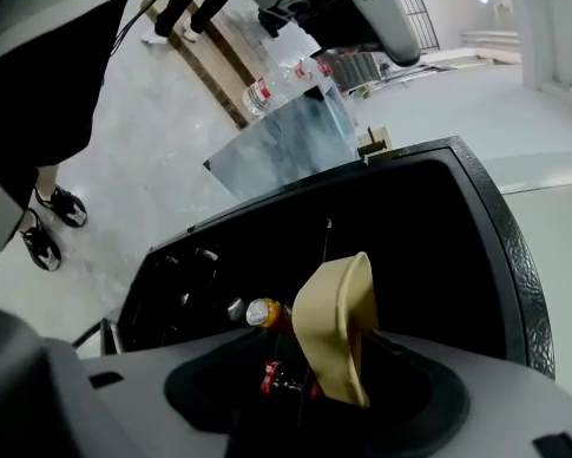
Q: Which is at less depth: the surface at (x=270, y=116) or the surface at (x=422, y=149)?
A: surface at (x=422, y=149)
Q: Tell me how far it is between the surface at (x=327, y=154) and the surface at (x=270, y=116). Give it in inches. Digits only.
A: 12.3
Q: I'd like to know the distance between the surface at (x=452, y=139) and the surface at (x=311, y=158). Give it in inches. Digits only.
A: 30.3
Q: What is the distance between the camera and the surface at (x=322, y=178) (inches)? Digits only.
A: 8.6
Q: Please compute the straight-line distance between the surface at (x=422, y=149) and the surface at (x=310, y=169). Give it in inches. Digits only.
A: 31.0
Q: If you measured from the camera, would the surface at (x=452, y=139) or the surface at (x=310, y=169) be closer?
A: surface at (x=452, y=139)
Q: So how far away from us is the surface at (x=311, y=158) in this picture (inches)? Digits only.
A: 33.7
